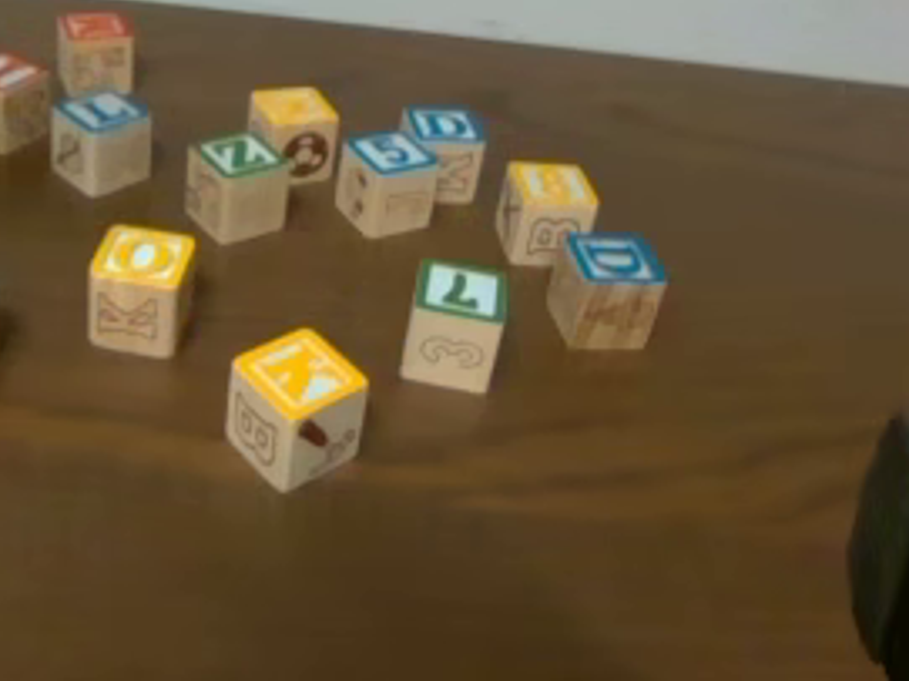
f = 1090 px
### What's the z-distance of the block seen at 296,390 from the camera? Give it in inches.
12.2in.

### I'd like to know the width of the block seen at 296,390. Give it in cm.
4.2cm.

